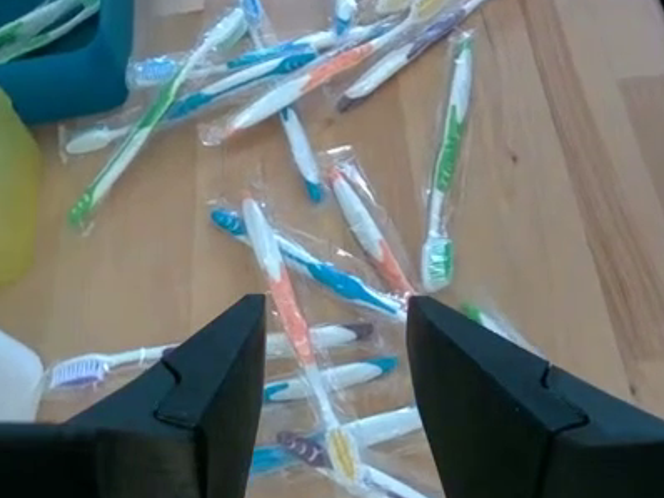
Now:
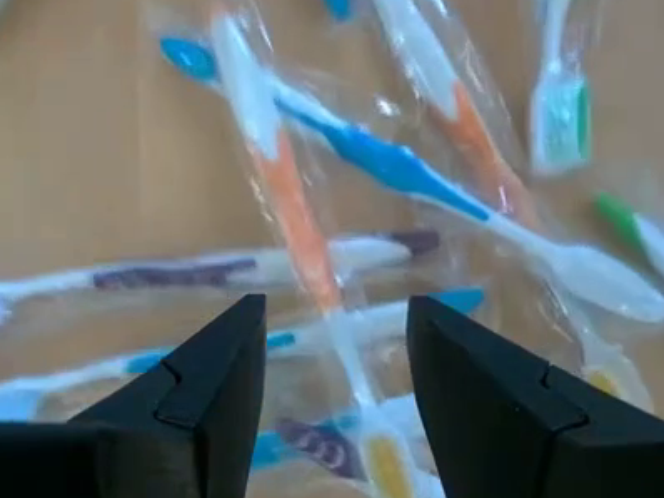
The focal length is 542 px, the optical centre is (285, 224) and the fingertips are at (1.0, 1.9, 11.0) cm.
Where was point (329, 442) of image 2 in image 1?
[309, 446]
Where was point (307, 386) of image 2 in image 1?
[297, 416]
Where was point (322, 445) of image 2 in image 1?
[304, 447]
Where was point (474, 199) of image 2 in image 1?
[389, 303]
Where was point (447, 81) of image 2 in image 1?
[376, 239]
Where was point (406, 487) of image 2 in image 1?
[354, 470]
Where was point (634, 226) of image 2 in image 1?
[480, 320]
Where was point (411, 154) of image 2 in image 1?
[355, 279]
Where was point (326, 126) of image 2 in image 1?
[308, 263]
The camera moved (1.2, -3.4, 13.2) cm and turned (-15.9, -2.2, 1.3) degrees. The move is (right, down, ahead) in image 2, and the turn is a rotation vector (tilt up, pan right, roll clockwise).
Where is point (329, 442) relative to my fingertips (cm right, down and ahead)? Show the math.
In image 1: (309, 446)
Lens distortion: small
With the camera's turn undone = (309, 446) rotated by (15.9, 2.2, -1.3) degrees = (331, 284)
Parallax in y = 284 - 442 = -158 px
Pixels from centre = 284 - 224 = 60 px
Depth = (focal length * move down - pixels from centre * move ahead) / parallax = (542 * (-3.4) - 60 * 13.2) / (-158) = (-1842.8 - 792) / (-158) = -2634.8 / (-158) = 16.7 cm
Right of the camera = (x - centre x) * depth / focal length = (329 - 285) * 16.7 / 542 = 1.4 cm
Down from the camera = (y - centre y) * depth / focal length = (442 - 224) * 16.7 / 542 = 6.7 cm
Offset = (right, down, depth) - fingertips = (1.4, 6.7, 16.7) - (1.0, 1.9, 11.0) = (0.4, 4.8, 5.7) cm
Would closing now pinch that exact spot? no
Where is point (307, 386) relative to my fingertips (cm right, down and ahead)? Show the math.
In image 1: (297, 416)
Lens distortion: small
With the camera's turn undone = (297, 416) rotated by (15.9, 2.2, -1.3) degrees = (319, 258)
Parallax in y = 258 - 386 = -128 px
Pixels from centre = 258 - 224 = 34 px
Depth = (focal length * move down - pixels from centre * move ahead) / parallax = (542 * (-3.4) - 34 * 13.2) / (-128) = (-1842.8 - 448.8) / (-128) = -2291.6 / (-128) = 17.9 cm
Right of the camera = (x - centre x) * depth / focal length = (307 - 285) * 17.9 / 542 = 0.7 cm
Down from the camera = (y - centre y) * depth / focal length = (386 - 224) * 17.9 / 542 = 5.4 cm
Offset = (right, down, depth) - fingertips = (0.7, 5.4, 17.9) - (1.0, 1.9, 11.0) = (-0.3, 3.5, 6.9) cm
Would closing now pinch that exact spot? no
